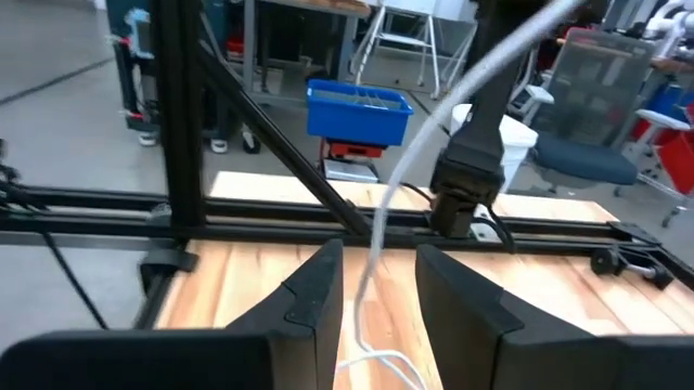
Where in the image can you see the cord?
(376, 255)

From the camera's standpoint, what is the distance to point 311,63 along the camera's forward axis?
294.2 cm

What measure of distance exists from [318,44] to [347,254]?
8.962ft

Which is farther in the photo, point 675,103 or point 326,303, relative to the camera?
point 675,103

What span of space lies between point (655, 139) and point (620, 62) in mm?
1085

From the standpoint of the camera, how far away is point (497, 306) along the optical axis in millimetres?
67

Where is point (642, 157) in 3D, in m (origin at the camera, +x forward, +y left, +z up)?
(2.714, -2.297, 0.307)

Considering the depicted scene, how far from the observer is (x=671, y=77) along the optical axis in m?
2.534

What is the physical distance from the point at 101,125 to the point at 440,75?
12.789 feet

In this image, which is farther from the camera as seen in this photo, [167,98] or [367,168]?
[367,168]

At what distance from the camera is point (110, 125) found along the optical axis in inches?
89.43

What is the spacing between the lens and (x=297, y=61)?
300.0cm

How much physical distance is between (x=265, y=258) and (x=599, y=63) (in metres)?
2.280

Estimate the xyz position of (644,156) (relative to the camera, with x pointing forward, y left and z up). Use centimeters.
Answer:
(270.4, -230.5, 31.4)

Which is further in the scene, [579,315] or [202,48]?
[579,315]

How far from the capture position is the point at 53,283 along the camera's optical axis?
1212mm

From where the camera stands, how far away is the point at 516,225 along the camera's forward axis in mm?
561

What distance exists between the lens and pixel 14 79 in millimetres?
2619
